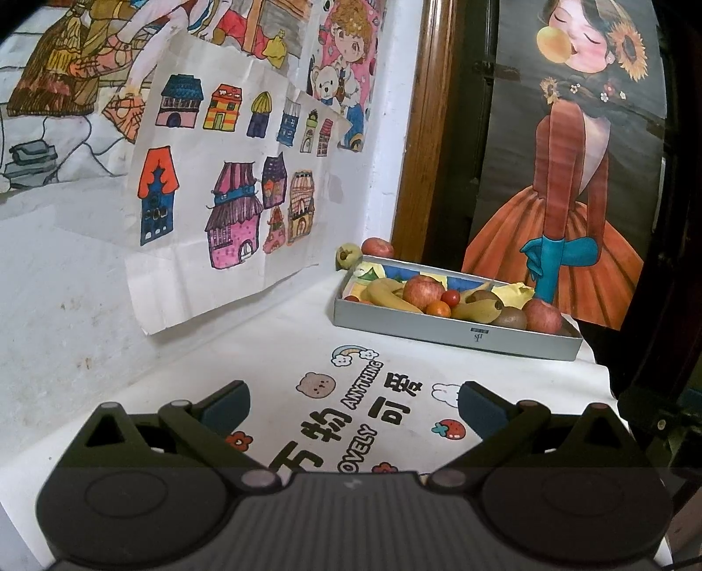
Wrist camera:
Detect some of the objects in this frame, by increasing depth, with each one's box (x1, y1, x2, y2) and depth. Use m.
- yellow banana: [451, 299, 504, 324]; 0.366 m
- gray box: [333, 256, 583, 361]; 0.374 m
- brown kiwi: [490, 307, 527, 330]; 0.383 m
- red apple: [523, 298, 562, 334]; 0.401 m
- orange fruit: [425, 300, 451, 318]; 0.415 m
- red tomato: [441, 289, 460, 307]; 0.428 m
- woman poster: [308, 0, 385, 152]; 0.428 m
- red apple: [402, 275, 445, 311]; 0.435 m
- brown kiwi: [465, 290, 501, 303]; 0.438 m
- yellow banana: [366, 278, 423, 313]; 0.463 m
- green fruit: [336, 243, 362, 270]; 0.618 m
- red apple: [361, 237, 394, 259]; 0.671 m
- woman poster: [462, 0, 650, 329]; 0.789 m

